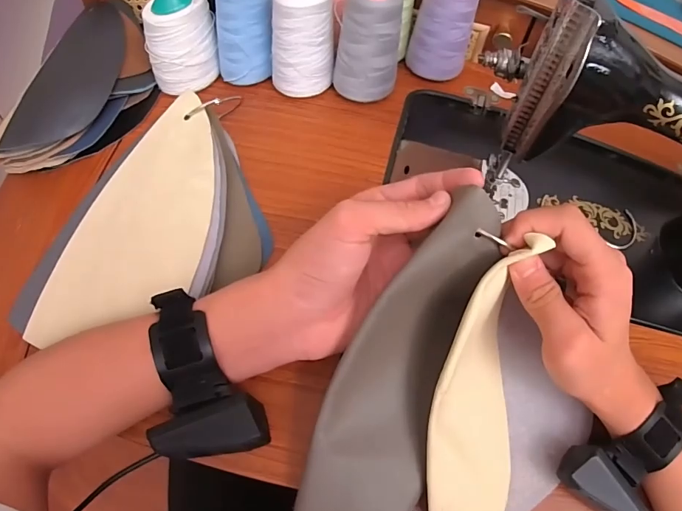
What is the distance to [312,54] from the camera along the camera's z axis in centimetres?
34.7

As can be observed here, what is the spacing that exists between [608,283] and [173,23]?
1.190 ft

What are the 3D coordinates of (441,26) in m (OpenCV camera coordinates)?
(0.079, -0.202, 0.352)

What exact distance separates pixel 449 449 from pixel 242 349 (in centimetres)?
12.9

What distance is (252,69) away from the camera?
0.378 meters

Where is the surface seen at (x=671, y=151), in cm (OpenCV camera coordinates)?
(34.6, -12.5, 38.5)

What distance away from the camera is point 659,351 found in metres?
0.297

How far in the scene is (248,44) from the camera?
1.176 feet

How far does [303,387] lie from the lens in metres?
0.281

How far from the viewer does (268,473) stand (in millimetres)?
256

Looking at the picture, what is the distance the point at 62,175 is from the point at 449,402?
0.392m

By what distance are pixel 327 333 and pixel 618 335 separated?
0.161 metres

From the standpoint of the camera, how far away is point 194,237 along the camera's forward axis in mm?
294

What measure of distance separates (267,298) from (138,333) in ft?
0.253

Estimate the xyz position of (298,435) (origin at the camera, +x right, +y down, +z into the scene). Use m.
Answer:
(-0.029, 0.110, 0.266)

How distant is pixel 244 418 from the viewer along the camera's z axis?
230 mm

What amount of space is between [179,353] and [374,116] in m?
0.259

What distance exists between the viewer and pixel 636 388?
21.7 cm
